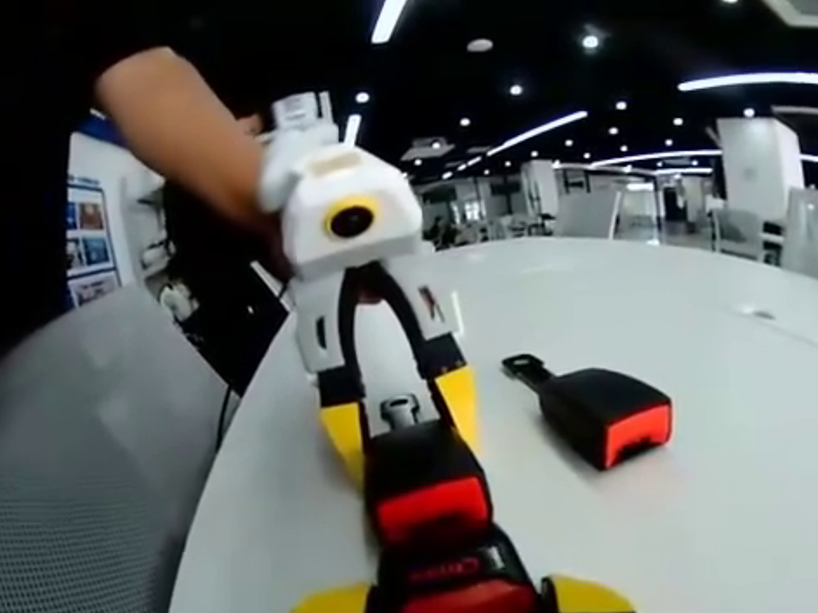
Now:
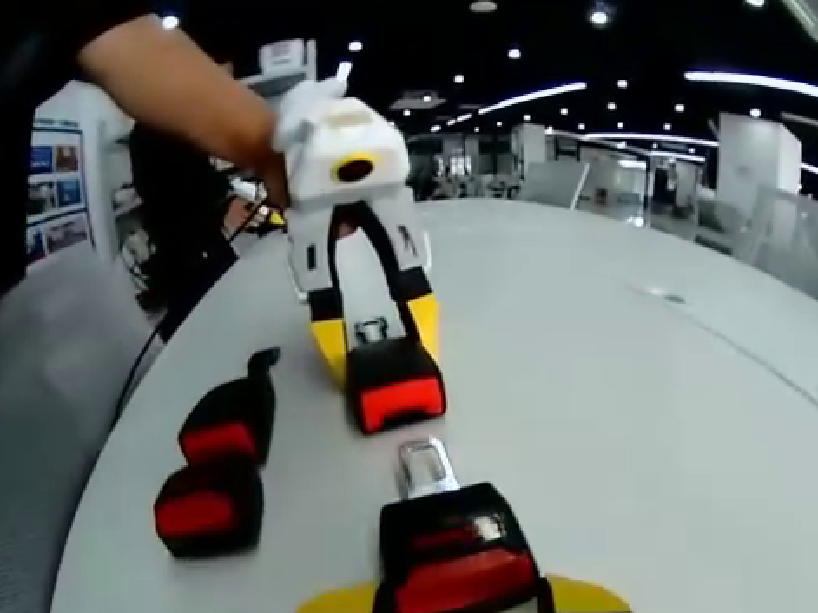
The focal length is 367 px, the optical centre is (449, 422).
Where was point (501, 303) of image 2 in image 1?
[624, 332]
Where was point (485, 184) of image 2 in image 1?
[505, 226]
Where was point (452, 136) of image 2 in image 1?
[464, 181]
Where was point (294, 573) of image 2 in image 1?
out of view
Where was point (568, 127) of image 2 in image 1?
[575, 158]
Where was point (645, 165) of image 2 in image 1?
[652, 186]
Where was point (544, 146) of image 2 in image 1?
[554, 181]
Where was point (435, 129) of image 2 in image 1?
[446, 176]
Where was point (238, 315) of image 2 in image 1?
hidden
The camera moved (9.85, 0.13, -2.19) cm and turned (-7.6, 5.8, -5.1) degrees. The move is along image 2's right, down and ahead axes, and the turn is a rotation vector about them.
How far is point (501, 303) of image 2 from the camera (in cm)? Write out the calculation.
In image 1: (624, 332)
Lens distortion: too large to triangulate
Depth by eye ≈ 35.3 cm
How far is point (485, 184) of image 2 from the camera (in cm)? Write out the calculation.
In image 1: (505, 226)
Lens distortion: too large to triangulate
Depth by eye ≈ 463.0 cm
